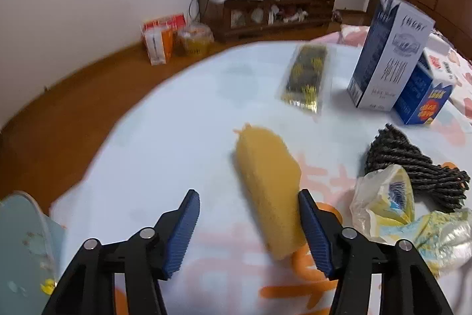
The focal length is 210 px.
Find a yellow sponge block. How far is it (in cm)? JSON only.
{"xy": [270, 171], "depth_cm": 12.0}
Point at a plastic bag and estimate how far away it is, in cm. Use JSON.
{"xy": [382, 207], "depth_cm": 10.4}
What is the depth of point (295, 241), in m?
0.101
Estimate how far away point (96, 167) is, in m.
0.141
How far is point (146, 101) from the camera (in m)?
0.192
